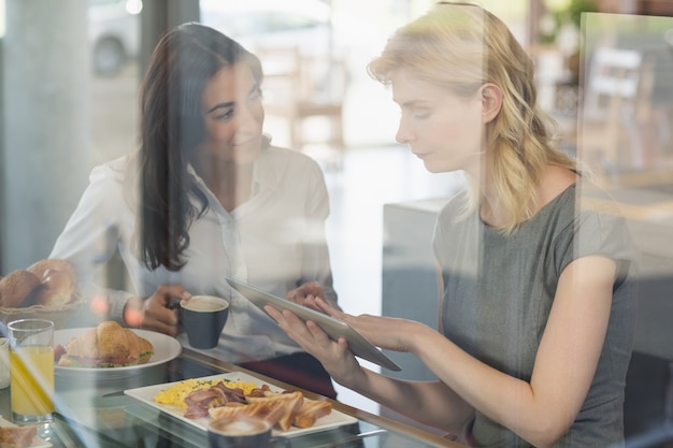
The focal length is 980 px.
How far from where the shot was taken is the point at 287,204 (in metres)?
1.52

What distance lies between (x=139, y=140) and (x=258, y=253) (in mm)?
306

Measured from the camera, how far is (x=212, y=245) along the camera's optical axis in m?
1.61

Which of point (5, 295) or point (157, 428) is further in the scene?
point (5, 295)

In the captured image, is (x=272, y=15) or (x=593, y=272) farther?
(x=272, y=15)

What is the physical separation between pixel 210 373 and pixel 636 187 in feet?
2.13

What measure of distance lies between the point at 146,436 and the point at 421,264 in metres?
0.42

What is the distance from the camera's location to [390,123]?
1.28 m

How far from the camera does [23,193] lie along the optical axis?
73.9 inches

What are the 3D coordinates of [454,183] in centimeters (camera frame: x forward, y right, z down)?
(125, 15, -5)

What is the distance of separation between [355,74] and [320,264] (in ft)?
0.99

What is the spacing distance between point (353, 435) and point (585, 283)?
34cm

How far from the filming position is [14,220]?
1.87m

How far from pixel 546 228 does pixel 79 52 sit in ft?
3.15

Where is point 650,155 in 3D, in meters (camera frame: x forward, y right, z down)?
(1.13, 0.36, -0.08)

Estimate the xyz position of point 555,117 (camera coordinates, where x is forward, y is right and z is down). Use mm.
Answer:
(1141, 255, -124)

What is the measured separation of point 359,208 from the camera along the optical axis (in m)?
1.36

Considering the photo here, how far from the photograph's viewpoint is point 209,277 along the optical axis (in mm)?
1607

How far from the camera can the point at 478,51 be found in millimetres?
1201

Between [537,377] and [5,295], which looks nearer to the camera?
[537,377]

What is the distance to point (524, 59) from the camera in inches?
45.3
